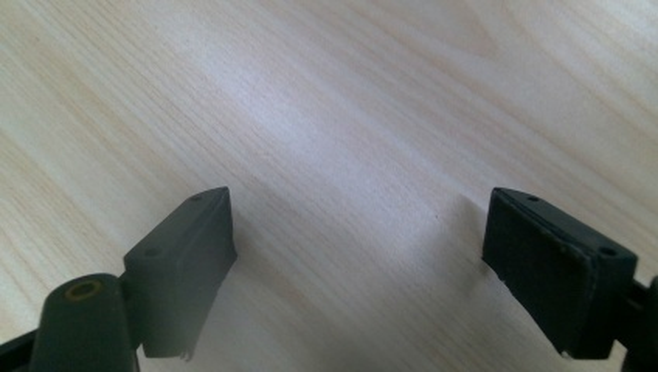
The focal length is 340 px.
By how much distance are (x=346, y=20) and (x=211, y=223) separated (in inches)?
3.40

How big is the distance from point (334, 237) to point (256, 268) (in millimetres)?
26

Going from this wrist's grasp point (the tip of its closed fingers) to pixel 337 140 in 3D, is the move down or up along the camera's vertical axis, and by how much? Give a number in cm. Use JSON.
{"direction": "up", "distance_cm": 2.2}

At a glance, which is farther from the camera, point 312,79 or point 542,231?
point 312,79

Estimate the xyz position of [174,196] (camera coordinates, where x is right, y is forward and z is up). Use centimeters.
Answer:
(-4.9, 10.7, -0.3)

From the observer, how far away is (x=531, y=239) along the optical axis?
7.3cm

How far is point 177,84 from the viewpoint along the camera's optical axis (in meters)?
0.114

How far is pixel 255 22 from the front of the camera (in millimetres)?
118

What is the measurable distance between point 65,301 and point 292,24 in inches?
4.08

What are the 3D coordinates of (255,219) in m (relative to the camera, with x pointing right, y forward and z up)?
(-0.023, 0.106, -0.011)

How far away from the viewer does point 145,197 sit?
0.350 feet

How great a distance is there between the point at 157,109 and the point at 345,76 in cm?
6.4

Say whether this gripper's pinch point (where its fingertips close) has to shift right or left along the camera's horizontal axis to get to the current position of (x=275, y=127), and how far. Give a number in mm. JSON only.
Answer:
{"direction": "left", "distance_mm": 26}

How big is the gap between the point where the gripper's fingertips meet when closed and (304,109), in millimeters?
36

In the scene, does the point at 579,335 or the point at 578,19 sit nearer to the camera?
the point at 579,335

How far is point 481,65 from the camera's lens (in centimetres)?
11.7

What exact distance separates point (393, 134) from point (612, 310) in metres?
0.072

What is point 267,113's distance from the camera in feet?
0.369

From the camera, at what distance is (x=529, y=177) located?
4.35 inches

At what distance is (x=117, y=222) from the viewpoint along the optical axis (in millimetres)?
105

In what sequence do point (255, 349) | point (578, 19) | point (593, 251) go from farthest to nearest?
point (578, 19) > point (255, 349) > point (593, 251)

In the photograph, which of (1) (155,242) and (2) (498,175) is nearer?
(1) (155,242)

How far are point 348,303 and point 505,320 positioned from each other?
48 millimetres

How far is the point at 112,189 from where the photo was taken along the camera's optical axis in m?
0.107

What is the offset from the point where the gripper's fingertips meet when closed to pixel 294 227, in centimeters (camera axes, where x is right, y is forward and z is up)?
(-2.0, -0.6, -0.6)

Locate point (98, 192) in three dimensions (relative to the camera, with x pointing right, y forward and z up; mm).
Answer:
(-73, 107, -2)

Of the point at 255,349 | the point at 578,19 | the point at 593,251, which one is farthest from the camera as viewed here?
the point at 578,19
